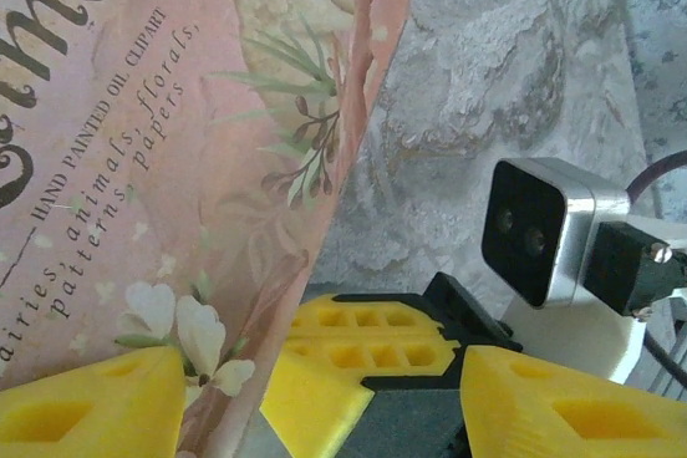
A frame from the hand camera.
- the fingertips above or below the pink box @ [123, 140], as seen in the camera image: below
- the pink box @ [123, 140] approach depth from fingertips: 0.6 in
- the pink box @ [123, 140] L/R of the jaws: left
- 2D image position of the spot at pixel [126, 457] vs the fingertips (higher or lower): lower
